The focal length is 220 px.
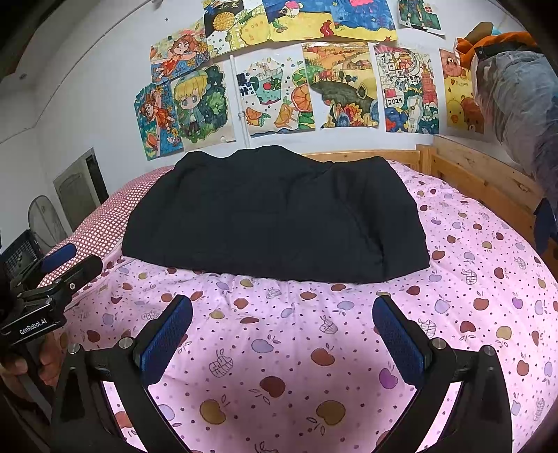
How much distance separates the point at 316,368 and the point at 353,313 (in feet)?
0.26

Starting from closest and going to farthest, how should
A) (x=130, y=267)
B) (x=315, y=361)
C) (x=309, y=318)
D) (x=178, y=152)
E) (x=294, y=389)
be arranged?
1. (x=294, y=389)
2. (x=315, y=361)
3. (x=309, y=318)
4. (x=130, y=267)
5. (x=178, y=152)

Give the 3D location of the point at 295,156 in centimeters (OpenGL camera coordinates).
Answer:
(2.7, 14.9, -38.9)

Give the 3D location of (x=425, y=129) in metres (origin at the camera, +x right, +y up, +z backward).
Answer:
(0.577, 0.423, -0.641)

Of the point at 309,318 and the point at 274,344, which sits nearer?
the point at 274,344

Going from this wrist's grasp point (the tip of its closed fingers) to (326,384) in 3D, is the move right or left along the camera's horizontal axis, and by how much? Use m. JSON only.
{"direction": "right", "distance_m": 0.032}

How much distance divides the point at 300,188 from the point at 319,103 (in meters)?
0.57

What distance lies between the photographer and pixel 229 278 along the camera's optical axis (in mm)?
300

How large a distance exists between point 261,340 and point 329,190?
0.711ft

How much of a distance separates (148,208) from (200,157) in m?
0.17

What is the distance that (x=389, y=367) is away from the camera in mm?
129

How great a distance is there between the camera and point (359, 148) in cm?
74.5

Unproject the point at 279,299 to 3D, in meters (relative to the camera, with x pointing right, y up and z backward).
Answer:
(-0.002, -0.076, -0.248)

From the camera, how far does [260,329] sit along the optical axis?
19.3 cm

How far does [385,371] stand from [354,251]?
0.15m

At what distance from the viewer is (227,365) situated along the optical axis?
148 millimetres

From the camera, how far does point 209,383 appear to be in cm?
13.0

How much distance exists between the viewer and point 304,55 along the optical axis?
575mm

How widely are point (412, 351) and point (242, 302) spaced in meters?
0.22

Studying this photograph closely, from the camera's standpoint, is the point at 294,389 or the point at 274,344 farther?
the point at 274,344

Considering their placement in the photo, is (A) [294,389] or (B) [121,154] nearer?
(A) [294,389]

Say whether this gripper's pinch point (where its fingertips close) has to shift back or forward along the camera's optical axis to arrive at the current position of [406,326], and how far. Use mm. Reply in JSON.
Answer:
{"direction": "back", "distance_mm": 57}

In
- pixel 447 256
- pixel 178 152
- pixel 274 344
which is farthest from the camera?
pixel 178 152

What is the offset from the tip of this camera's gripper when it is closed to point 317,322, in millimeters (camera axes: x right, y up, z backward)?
(34, -46, -63)

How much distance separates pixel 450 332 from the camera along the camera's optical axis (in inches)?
5.52

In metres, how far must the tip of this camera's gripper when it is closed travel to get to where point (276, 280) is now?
0.17

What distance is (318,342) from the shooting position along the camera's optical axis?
16.6 centimetres
